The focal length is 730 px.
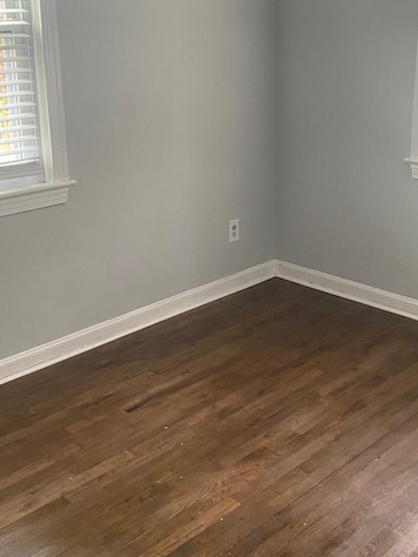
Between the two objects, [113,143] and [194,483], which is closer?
[194,483]

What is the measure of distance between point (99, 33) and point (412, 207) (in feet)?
5.77

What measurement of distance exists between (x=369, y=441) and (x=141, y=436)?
2.80 feet

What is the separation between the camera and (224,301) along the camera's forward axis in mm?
4089

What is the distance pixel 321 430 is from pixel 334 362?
57 cm

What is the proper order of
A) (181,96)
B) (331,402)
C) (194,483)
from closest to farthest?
(194,483)
(331,402)
(181,96)

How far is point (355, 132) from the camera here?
3.80 metres

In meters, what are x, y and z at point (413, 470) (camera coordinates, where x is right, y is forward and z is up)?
(0.71, 2.61, -0.66)

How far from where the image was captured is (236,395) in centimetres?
312

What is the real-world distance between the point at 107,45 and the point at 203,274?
1.37 m

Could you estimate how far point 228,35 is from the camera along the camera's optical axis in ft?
12.3

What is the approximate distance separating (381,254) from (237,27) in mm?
1429

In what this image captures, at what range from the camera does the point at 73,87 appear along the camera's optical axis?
318 cm

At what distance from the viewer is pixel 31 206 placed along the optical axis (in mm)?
3173

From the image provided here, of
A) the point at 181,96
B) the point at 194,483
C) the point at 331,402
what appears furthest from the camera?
the point at 181,96

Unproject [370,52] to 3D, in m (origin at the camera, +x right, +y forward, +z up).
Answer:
(0.82, 3.60, 1.15)

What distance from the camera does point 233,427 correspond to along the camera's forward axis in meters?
2.90

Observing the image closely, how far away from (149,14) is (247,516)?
2.24 meters

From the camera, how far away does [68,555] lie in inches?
89.4

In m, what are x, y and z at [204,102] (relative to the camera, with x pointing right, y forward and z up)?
(-0.02, 3.74, 0.91)

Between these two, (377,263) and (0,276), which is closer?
(0,276)

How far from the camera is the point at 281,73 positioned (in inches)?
159
